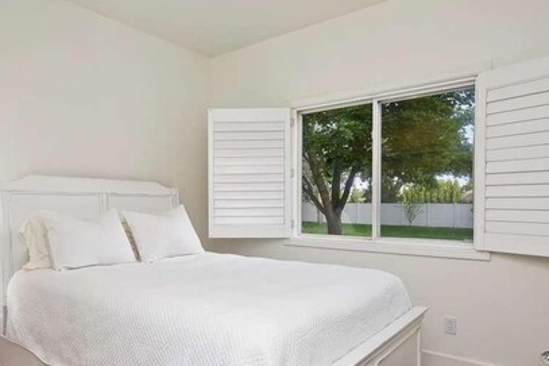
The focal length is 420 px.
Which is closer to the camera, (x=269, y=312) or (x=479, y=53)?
(x=269, y=312)

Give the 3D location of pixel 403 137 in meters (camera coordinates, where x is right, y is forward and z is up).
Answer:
(1.00, 3.43, 0.35)

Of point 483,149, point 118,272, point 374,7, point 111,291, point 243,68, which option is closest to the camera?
point 111,291

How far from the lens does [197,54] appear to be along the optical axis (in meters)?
4.33

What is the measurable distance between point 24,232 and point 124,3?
188 cm

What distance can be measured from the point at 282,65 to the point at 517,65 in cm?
186

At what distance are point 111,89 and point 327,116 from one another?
1.89m

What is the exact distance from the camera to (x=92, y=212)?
3063 mm

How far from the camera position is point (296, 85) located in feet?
12.6

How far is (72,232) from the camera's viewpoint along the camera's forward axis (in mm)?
2517

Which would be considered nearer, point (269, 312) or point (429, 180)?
point (269, 312)

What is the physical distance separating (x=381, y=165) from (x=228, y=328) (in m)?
2.42

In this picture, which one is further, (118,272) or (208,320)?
(118,272)

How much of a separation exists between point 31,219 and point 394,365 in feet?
7.73

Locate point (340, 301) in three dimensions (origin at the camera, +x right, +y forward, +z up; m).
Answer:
(0.28, 1.81, -0.52)

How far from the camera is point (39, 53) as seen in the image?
9.60 feet

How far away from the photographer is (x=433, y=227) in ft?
10.7

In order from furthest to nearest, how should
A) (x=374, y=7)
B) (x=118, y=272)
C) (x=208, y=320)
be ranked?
1. (x=374, y=7)
2. (x=118, y=272)
3. (x=208, y=320)

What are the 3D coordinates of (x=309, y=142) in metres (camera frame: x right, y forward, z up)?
(0.31, 4.00, 0.37)

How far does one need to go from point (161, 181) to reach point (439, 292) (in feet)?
8.22

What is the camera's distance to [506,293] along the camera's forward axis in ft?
9.23

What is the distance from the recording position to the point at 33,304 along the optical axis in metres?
2.16

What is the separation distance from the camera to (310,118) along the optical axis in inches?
156
